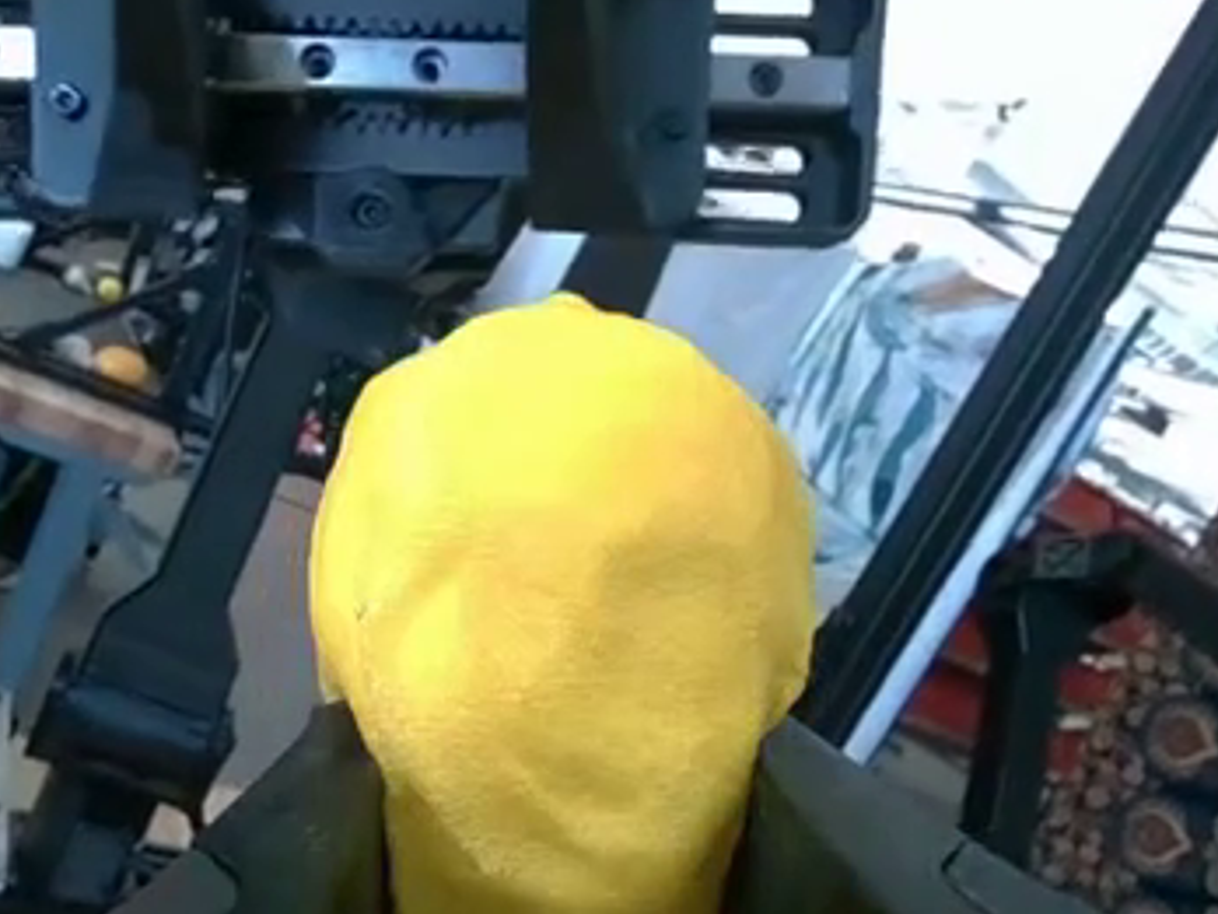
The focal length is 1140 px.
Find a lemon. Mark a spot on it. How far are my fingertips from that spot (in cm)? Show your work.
Where the fingertips would meet: pixel (550, 765), depth ~ 11.0 cm
Lemon: pixel (565, 502), depth ~ 8.7 cm
Forward = object depth - fingertip depth = 8.7 - 11.0 = -2.3 cm
Right of the fingertips ~ -0.1 cm
Down from the fingertips ~ -2.4 cm
Straight-line distance = sqrt(forward**2 + right**2 + down**2) = sqrt((-2.3)**2 + (-0.1)**2 + (-2.4)**2) = 3.3 cm
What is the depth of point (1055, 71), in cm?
341.8
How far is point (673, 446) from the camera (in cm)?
8.9
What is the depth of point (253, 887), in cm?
6.8
